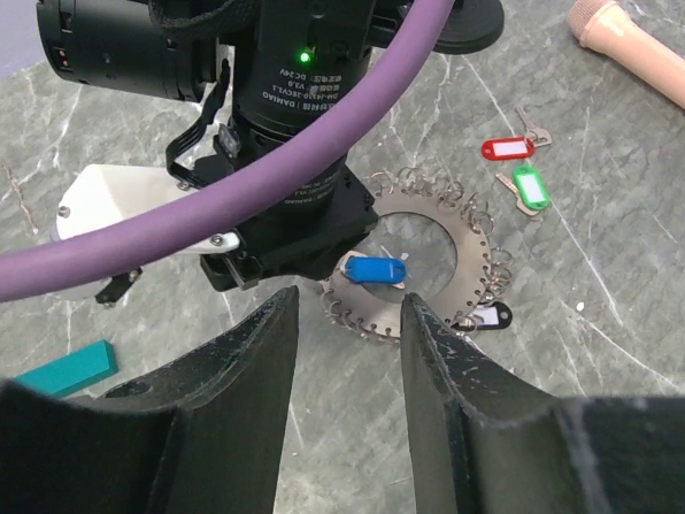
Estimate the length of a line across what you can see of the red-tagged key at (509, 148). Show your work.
True span ≈ 4.8 cm
Edges: (481, 151), (533, 146)
Span in the image = √((533 − 481)² + (151 − 146)²) = 52 px
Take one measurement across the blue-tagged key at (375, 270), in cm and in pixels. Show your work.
True span ≈ 4.9 cm
Edges: (344, 270), (405, 270)
Span in the image = 405 − 344 = 61 px
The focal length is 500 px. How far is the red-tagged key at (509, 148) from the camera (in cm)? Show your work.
Distance from the camera = focal length × true span / span in the image = 500 × 4.8 / 52 = 46.2 cm
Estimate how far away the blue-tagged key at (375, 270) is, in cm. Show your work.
Distance from the camera = focal length × true span / span in the image = 500 × 4.9 / 61 = 40.2 cm
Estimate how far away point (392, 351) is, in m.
0.373
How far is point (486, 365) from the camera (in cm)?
9.1
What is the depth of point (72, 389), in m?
0.361
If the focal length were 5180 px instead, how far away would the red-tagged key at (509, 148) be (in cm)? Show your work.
Distance from the camera = focal length × true span / span in the image = 5180 × 4.8 / 52 = 478.2 cm
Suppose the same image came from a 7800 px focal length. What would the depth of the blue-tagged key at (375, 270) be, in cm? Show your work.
Distance from the camera = focal length × true span / span in the image = 7800 × 4.9 / 61 = 626.6 cm
